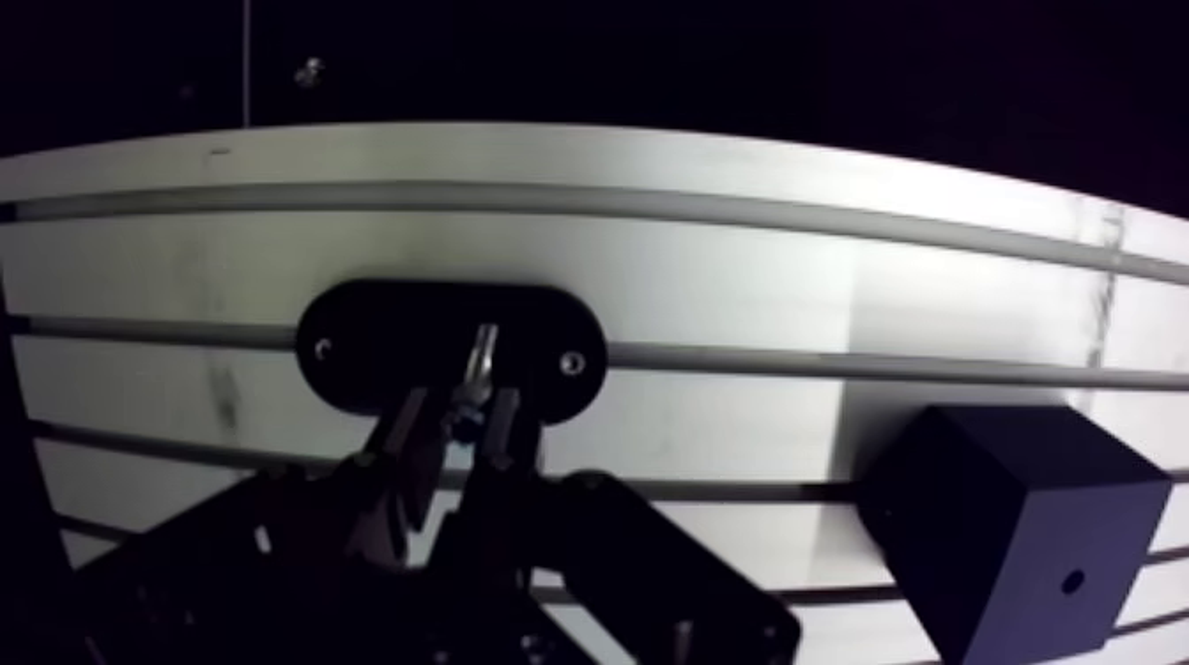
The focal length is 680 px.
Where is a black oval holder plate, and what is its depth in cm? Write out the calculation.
Pixel: (386, 331)
Endpoints: (295, 343), (605, 358)
Size in the image = sqrt((605 - 295)^2 + (358 - 343)^2) = 310 px
True size: about 10.2 cm
Distance from the camera = focal length * true size / size in the image = 680 * 10.2 / 310 = 22.4 cm
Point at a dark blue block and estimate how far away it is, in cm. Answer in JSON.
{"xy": [1012, 501], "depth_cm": 16.9}
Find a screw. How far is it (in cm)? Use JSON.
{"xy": [572, 359], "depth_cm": 21.3}
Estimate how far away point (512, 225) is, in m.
0.21
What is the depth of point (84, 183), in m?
0.20
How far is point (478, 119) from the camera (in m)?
0.20
